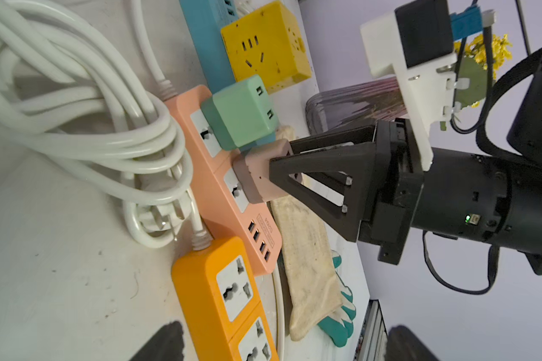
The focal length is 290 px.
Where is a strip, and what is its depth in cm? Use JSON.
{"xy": [214, 194], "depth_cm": 22.3}
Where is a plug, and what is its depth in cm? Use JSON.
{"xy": [256, 178], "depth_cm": 23.9}
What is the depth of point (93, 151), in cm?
14.5
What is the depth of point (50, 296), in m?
0.138
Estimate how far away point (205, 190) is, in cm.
22.3
